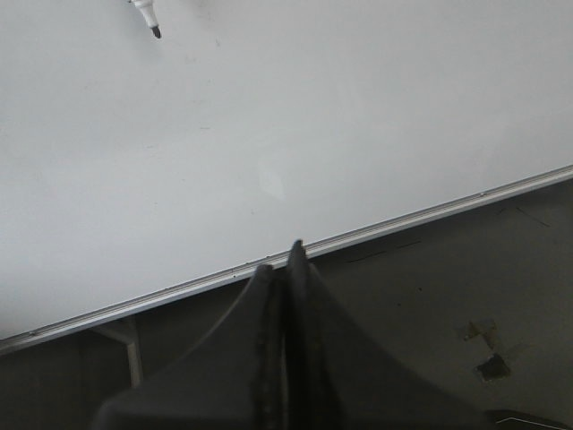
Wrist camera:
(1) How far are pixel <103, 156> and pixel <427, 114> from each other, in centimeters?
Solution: 28.7 centimeters.
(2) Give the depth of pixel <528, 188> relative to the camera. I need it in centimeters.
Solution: 47.9 centimeters.
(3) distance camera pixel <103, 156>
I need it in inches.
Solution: 14.3 inches.
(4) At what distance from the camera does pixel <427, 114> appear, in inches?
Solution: 16.0 inches.
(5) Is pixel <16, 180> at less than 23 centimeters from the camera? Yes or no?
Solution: No.
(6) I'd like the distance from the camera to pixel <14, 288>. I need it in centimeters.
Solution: 40.6 centimeters.
